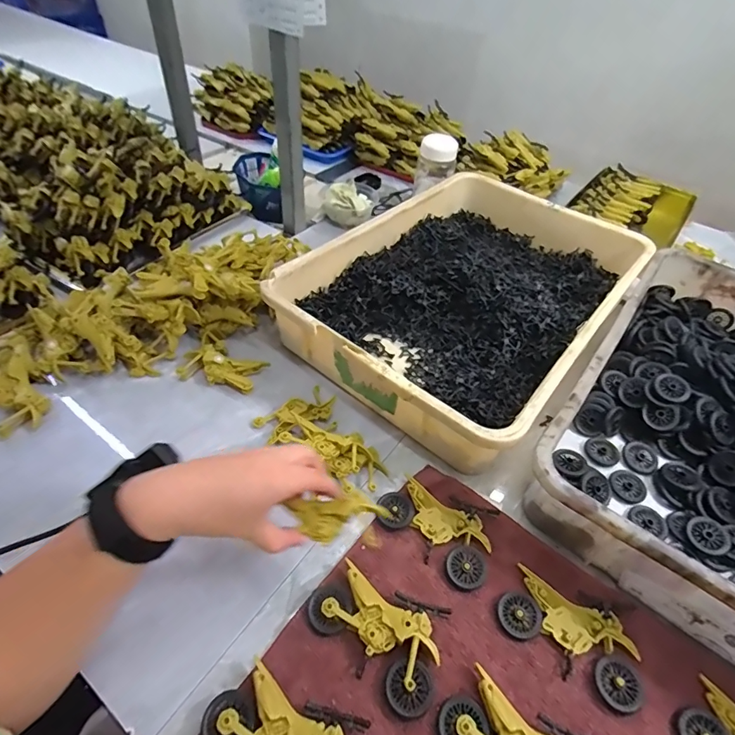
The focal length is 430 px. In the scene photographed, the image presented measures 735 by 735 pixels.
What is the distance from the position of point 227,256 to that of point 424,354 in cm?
31.3

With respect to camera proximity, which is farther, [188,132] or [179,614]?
[188,132]

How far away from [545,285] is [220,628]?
65.5 cm

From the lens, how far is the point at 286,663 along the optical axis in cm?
35.2

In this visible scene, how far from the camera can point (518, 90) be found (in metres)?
2.11

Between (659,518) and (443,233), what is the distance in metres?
0.49

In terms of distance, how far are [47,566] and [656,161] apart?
2.24m

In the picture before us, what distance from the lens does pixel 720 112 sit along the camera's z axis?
1570 millimetres

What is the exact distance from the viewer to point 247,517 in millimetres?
312

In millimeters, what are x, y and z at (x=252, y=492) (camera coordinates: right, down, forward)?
(-82, 89, 310)

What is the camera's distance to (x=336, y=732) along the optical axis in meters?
0.31

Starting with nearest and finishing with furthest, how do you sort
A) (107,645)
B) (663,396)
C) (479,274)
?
(107,645) < (663,396) < (479,274)

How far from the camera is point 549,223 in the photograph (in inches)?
29.87

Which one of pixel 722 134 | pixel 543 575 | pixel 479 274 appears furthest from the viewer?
pixel 722 134

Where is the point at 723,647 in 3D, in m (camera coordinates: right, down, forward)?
(0.294, 0.231, 0.359)

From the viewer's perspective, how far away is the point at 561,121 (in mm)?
2007

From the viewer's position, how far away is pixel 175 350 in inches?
22.35

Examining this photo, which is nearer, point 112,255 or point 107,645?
point 107,645

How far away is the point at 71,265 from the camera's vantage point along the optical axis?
0.65 meters

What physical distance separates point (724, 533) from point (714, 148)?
1.77 metres

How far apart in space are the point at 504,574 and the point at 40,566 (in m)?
0.37

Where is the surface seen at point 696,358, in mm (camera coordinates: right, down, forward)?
(401, -10, 530)
